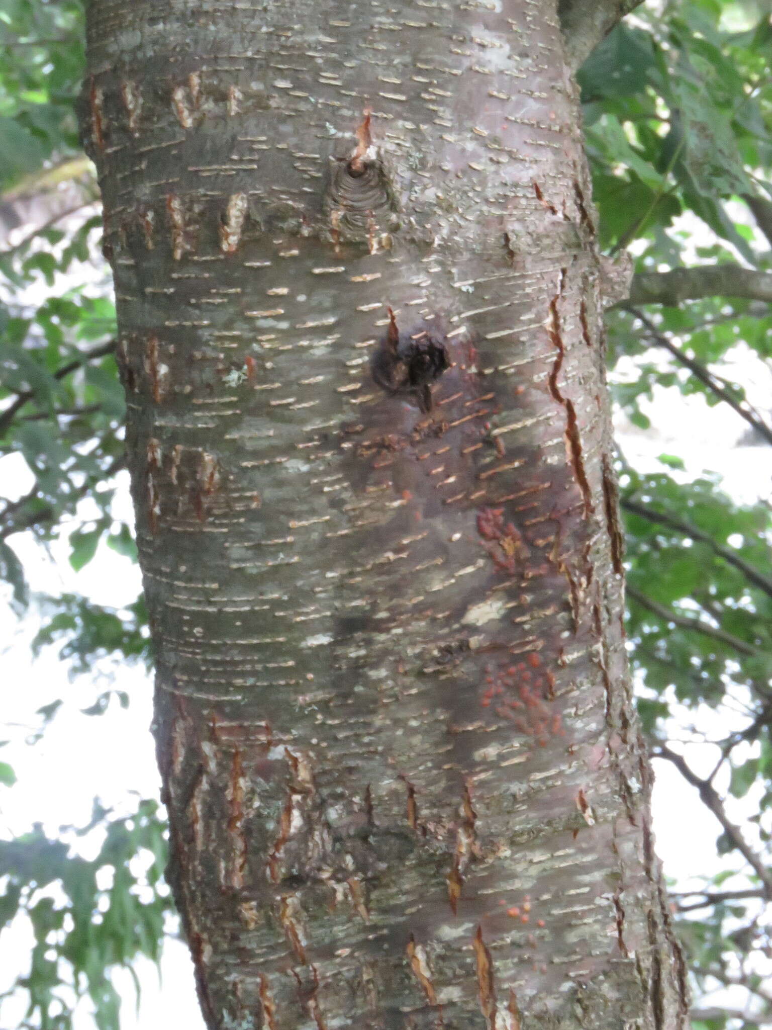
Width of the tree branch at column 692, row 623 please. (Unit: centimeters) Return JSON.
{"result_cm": 1.1}

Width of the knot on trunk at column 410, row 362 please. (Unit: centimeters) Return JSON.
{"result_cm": 3.8}

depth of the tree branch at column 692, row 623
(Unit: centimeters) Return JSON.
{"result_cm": 139.3}

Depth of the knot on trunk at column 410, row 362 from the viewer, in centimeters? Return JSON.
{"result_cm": 69.8}

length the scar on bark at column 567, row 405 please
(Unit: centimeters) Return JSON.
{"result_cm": 12.3}

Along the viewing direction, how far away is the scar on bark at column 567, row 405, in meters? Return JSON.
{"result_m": 0.734}

